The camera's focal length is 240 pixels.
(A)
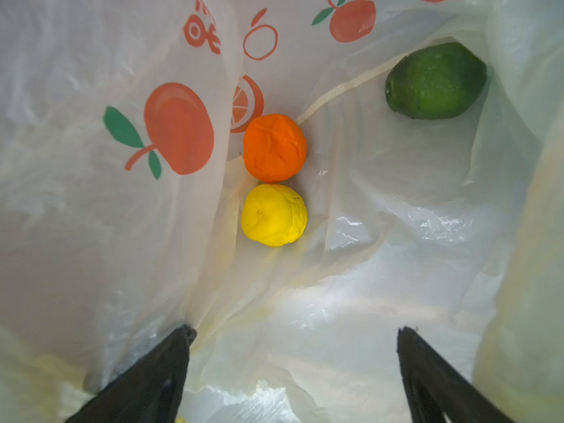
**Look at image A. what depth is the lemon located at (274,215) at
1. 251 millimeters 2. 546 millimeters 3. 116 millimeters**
1

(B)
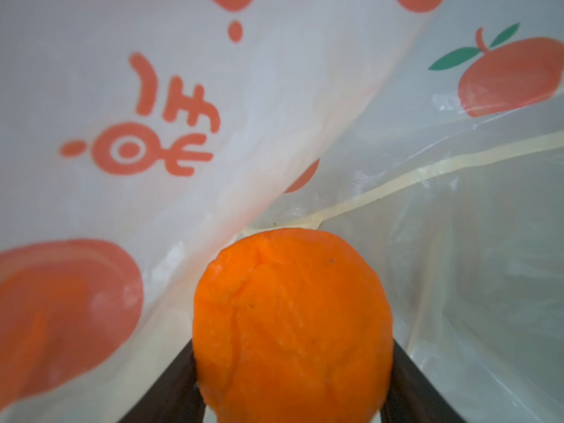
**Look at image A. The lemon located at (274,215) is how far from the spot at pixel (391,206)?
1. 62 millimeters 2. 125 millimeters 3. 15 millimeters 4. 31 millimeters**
2

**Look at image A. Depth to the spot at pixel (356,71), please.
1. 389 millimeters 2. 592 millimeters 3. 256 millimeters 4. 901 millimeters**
3

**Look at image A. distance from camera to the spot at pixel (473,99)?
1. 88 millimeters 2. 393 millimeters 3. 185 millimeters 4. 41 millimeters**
3

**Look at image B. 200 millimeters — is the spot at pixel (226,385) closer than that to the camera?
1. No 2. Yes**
2

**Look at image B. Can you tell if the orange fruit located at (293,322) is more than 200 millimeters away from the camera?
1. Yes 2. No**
2

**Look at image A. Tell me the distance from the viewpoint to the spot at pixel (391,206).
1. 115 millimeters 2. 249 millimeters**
2

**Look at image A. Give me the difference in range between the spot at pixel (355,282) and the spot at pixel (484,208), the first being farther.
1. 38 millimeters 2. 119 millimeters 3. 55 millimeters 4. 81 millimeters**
3

